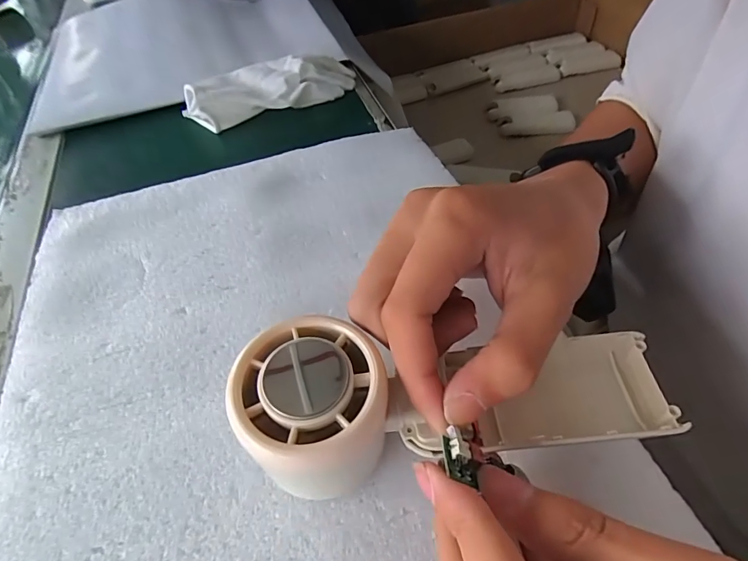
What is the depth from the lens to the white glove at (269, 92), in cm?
42.4
